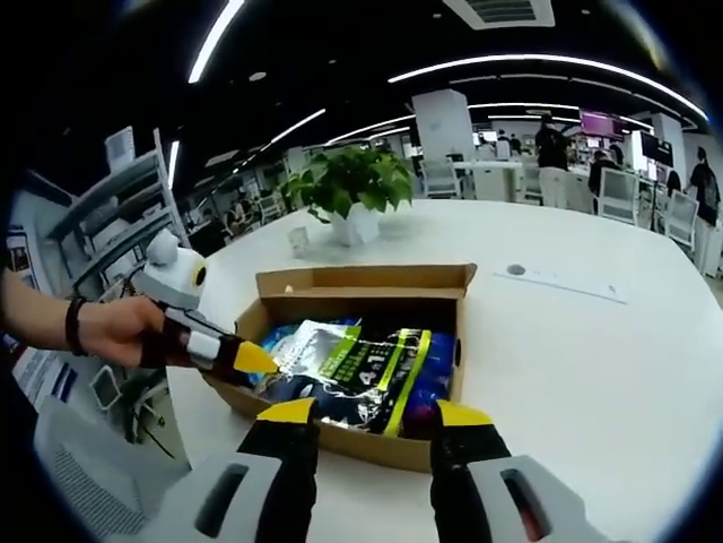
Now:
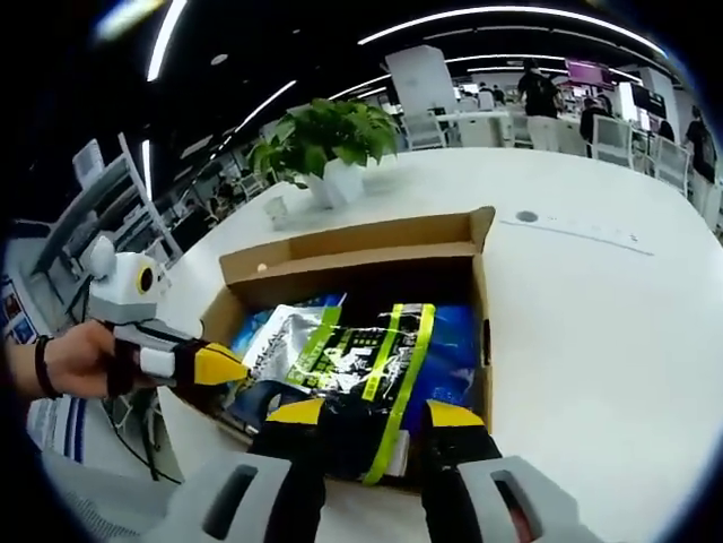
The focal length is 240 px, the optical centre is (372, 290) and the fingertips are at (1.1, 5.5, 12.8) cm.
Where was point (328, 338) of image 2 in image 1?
[350, 348]
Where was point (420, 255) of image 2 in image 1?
[420, 294]
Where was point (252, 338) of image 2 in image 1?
[277, 345]
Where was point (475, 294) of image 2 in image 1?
[455, 325]
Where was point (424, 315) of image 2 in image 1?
[423, 337]
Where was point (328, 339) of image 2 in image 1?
[350, 349]
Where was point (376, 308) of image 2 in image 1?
[388, 330]
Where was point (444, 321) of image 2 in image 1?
[435, 344]
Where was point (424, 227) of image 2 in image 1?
[425, 274]
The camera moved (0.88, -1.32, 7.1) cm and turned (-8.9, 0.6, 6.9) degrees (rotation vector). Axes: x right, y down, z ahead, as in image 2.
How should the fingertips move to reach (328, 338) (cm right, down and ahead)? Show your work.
In image 1: (350, 348)
Lens distortion: small
Without the rotation = (350, 348) rotated by (8.9, -0.6, -6.9) degrees = (353, 312)
Parallax in y = 312 - 338 = -26 px
Pixels from centre = 312 - 290 = 22 px
Depth = (focal length * move down - pixels from centre * move ahead) / parallax = (240 * (-1.32) - 22 * 7.1) / (-26) = (-316.8 - 156.2) / (-26) = -473 / (-26) = 18.2 cm
Right of the camera: about -3.5 cm
Down from the camera: about 3.7 cm
Offset = (right, down, depth) - fingertips = (-3.5, 3.7, 18.2) - (1.1, 5.5, 12.8) = (-4.6, -1.8, 5.4) cm
Would the fingertips close on that exact spot? no
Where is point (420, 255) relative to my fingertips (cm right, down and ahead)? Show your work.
In image 1: (420, 294)
Lens distortion: small
Without the rotation = (420, 294) rotated by (8.9, -0.6, -6.9) degrees = (416, 251)
Parallax in x = 416 - 420 = -4 px, too small to triangulate
Depth by eye: about 17.8 cm
Right of the camera: about 3.7 cm
Down from the camera: about -2.7 cm
Offset = (right, down, depth) - fingertips = (3.7, -2.7, 17.8) - (1.1, 5.5, 12.8) = (2.6, -8.2, 5.0) cm
Would the fingertips close on that exact spot? no
